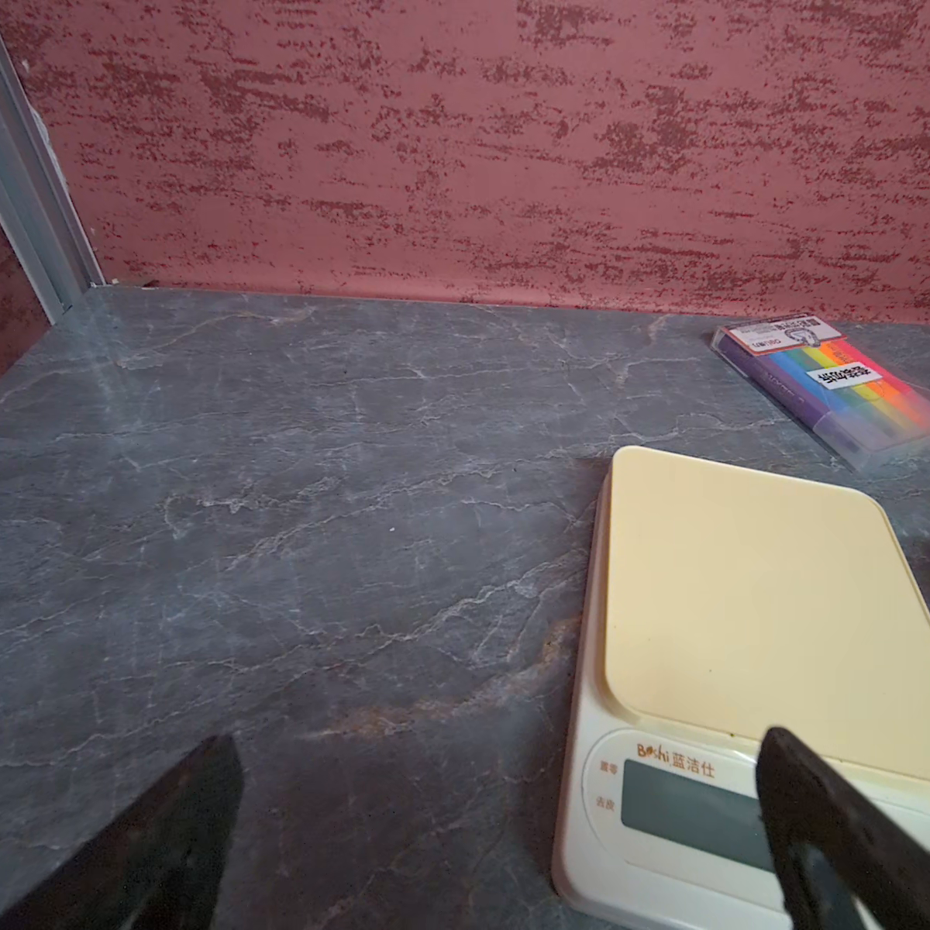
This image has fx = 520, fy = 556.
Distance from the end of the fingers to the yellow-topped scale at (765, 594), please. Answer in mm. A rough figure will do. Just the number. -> 150
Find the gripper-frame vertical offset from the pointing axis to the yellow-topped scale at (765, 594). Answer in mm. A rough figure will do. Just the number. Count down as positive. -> 47
